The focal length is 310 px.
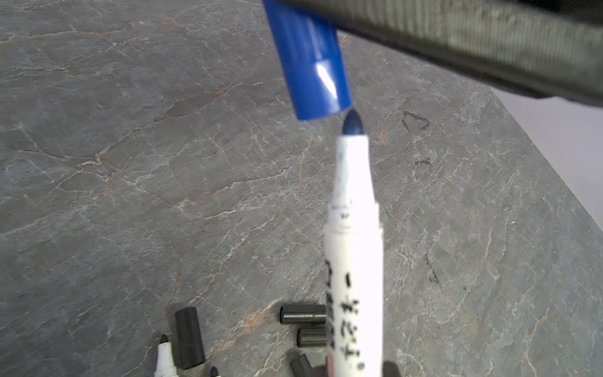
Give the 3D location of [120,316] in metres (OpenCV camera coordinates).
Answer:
(-0.113, 0.077, 0.217)

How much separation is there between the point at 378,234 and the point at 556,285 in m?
0.422

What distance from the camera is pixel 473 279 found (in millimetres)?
311

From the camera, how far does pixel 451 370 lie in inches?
10.05

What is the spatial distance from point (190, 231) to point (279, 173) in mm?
93

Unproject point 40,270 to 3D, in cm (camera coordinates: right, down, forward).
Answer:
(-15.9, 4.8, 22.0)

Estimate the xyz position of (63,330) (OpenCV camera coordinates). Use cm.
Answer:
(-13.9, 8.0, 20.7)

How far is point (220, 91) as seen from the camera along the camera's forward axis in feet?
1.101

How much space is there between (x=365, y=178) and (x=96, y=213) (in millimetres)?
242

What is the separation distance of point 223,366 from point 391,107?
13.16 inches

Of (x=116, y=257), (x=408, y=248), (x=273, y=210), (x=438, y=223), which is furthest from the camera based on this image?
(x=438, y=223)

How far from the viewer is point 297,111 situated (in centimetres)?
7.3

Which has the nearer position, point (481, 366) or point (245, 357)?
point (245, 357)

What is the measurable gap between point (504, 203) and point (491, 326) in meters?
0.169

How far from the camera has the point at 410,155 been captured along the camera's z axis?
1.231 feet

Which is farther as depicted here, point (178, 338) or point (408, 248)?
point (408, 248)

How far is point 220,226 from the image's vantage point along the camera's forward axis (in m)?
0.265

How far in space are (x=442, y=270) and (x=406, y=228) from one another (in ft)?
0.179

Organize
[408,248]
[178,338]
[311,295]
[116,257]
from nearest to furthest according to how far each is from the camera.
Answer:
[178,338] < [116,257] < [311,295] < [408,248]

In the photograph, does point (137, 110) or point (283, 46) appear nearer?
point (283, 46)

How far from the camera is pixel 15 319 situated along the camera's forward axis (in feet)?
0.671

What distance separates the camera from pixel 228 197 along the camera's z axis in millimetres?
280

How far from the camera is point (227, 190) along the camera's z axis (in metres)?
0.283
